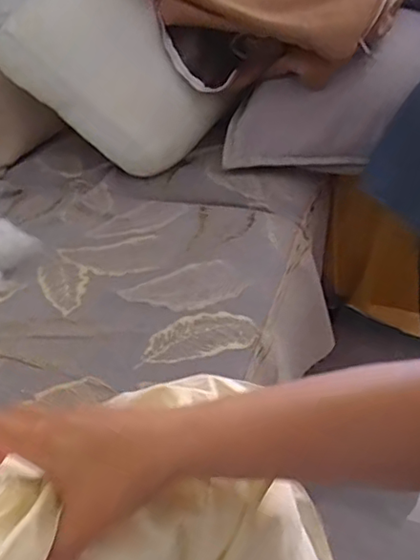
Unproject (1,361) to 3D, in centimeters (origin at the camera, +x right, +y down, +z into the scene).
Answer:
(-26.2, 10.3, 75.8)

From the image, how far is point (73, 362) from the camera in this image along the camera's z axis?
2.469 ft

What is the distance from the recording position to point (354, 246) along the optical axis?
4.016 ft

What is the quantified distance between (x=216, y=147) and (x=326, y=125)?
0.208 m

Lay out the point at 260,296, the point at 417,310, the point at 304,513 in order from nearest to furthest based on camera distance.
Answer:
the point at 304,513 → the point at 260,296 → the point at 417,310

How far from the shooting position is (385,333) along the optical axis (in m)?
1.394

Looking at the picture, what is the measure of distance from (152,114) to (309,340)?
504 mm

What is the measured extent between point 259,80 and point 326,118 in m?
0.141

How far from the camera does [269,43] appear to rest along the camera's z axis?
3.579ft

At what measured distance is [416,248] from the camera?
1170mm

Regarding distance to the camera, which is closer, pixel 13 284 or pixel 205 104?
pixel 13 284

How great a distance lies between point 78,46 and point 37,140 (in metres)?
0.260

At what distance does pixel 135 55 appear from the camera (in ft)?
3.667

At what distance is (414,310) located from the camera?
134.4 cm

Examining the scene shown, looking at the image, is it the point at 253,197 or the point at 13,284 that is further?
the point at 253,197

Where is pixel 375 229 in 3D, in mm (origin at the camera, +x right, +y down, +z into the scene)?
(312, -93, 1156)

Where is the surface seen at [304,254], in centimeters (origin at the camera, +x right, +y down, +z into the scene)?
(15.9, -4.1, 102.5)

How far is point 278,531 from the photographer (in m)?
0.417

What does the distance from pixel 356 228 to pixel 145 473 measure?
0.911 metres

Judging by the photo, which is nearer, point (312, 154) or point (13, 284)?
point (13, 284)

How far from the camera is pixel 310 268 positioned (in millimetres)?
1036

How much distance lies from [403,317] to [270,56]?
644mm

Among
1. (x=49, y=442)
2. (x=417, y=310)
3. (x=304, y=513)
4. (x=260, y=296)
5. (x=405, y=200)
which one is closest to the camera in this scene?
(x=49, y=442)
